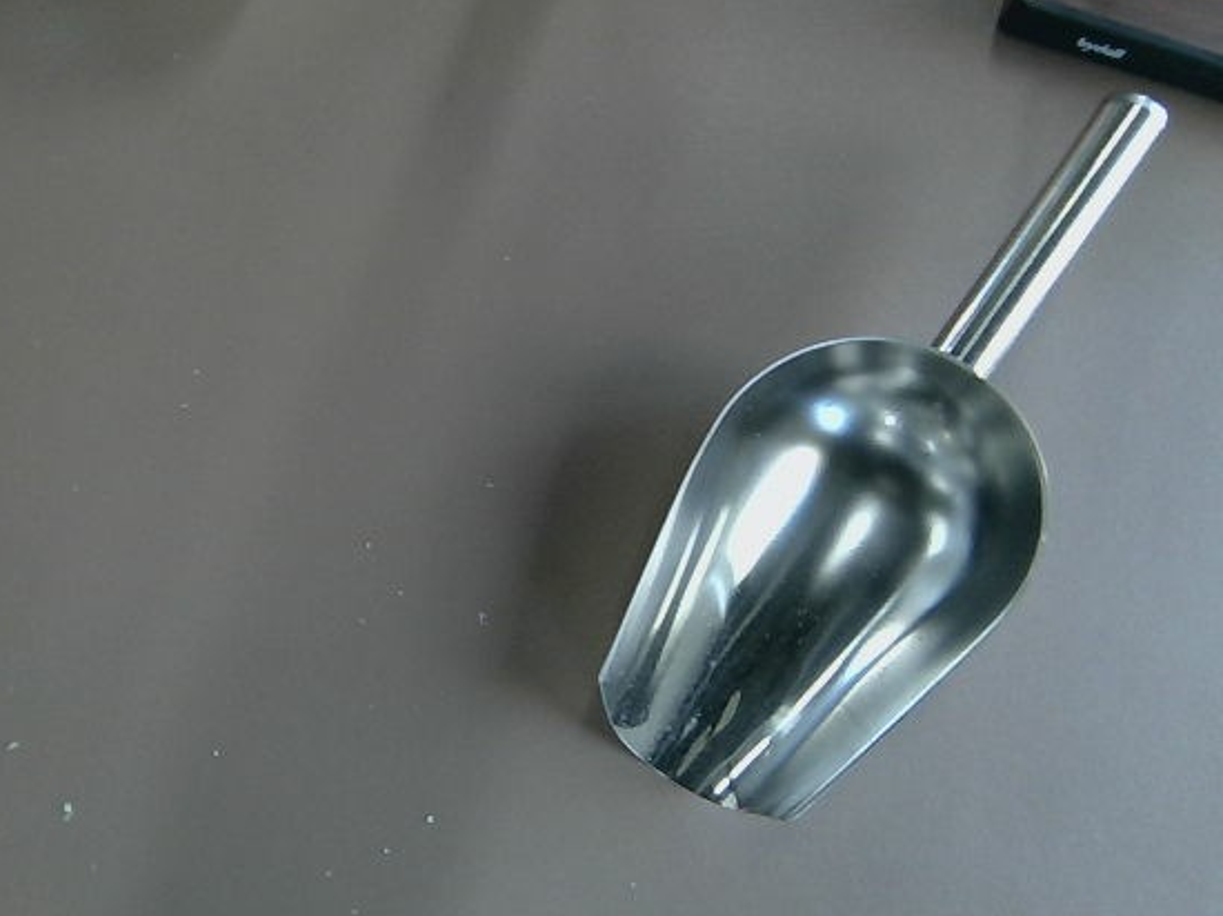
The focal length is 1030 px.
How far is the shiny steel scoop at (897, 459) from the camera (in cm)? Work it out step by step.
True span ≈ 23.6 cm
Opposite edges: (681, 784), (1141, 94)
Apparent span = sqrt((1141 - 681)^2 + (784 - 94)^2) = 829 px
Depth = focal length * true span / apparent span = 1030 * 23.6 / 829 = 29.3 cm
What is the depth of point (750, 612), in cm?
30.3
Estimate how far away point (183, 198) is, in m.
0.352
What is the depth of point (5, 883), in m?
0.315
